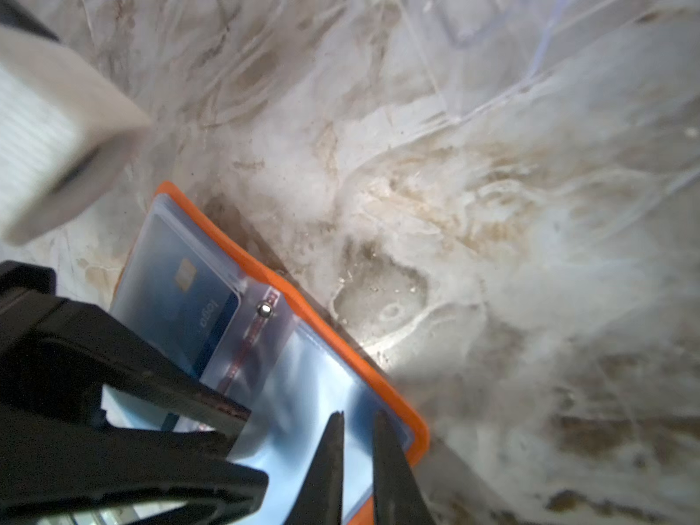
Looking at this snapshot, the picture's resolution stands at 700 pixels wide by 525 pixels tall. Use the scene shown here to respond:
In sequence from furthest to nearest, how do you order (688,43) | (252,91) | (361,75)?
(252,91)
(361,75)
(688,43)

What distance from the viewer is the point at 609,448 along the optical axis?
2.88 inches

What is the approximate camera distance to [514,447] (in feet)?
0.273

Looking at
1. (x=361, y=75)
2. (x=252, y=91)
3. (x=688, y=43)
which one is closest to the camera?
(x=688, y=43)

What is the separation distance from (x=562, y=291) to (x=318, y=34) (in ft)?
0.380

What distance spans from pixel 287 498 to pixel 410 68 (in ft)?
0.503

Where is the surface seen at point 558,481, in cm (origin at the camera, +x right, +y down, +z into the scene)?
(5.7, 5.6, 7.8)

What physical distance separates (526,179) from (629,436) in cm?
6.6

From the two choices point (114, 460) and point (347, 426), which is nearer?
point (114, 460)

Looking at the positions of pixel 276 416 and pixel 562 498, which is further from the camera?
pixel 276 416

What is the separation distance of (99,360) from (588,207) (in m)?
0.147

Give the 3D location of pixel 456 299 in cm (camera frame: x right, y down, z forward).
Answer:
(3.3, 1.1, 9.0)

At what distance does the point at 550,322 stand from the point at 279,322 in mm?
90

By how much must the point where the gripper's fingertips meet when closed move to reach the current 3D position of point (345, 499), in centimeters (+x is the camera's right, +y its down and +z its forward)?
(-0.4, 2.9, 1.1)

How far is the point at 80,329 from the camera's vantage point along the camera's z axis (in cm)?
9.7

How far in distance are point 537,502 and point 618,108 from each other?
100 millimetres

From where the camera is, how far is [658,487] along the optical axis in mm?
69

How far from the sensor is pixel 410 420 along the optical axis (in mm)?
96

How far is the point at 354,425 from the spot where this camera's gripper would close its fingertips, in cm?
1.0

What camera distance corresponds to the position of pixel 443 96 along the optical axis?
0.295 ft

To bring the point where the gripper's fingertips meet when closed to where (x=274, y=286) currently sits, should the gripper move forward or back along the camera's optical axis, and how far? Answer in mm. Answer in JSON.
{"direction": "forward", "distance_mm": 22}

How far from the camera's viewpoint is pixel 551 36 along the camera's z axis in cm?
7.6

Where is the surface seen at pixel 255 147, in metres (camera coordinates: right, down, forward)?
(-0.040, -0.046, 0.127)

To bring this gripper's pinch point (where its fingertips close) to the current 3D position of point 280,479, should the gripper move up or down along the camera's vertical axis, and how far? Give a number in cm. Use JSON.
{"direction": "down", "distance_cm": 3.0}

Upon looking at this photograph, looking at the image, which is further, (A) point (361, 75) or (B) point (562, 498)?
(A) point (361, 75)

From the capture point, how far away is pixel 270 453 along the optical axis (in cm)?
12.0

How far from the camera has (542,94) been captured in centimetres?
7.8
